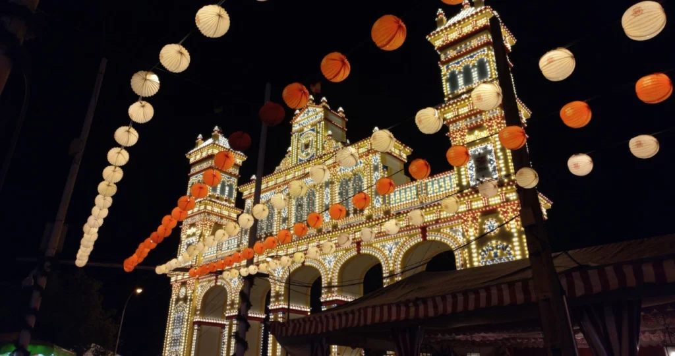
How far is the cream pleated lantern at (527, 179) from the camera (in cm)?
482.8
